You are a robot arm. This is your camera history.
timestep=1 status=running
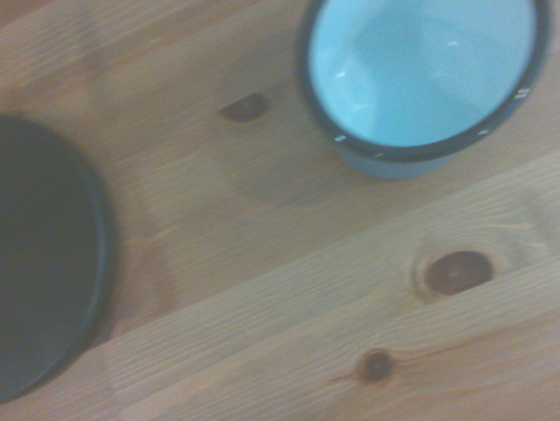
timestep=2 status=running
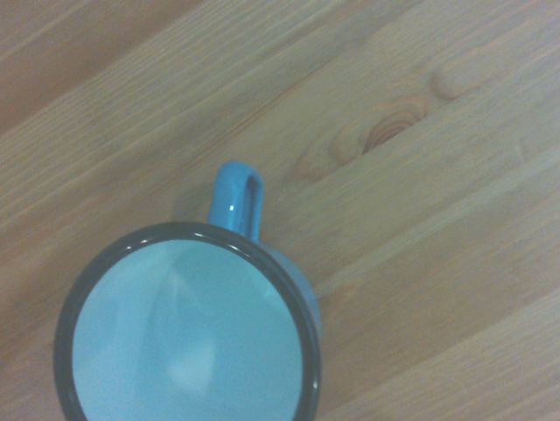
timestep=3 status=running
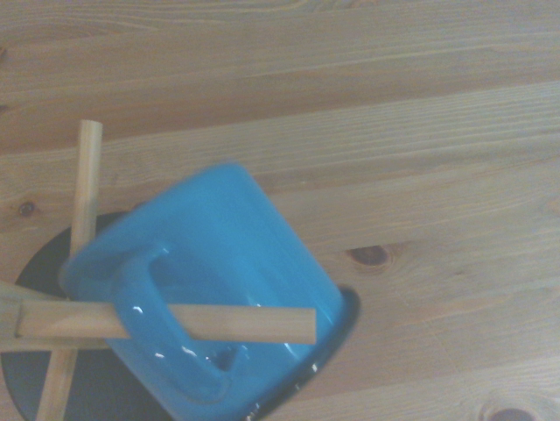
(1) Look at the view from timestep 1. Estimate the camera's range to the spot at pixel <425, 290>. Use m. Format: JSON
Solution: {"answer_m": 0.263}
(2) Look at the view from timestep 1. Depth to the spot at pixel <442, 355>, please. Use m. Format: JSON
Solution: {"answer_m": 0.259}
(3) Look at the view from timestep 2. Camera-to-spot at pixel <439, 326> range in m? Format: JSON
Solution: {"answer_m": 0.237}
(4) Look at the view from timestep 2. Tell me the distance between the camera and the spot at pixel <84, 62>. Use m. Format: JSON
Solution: {"answer_m": 0.273}
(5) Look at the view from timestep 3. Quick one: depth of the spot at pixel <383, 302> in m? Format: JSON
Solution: {"answer_m": 0.363}
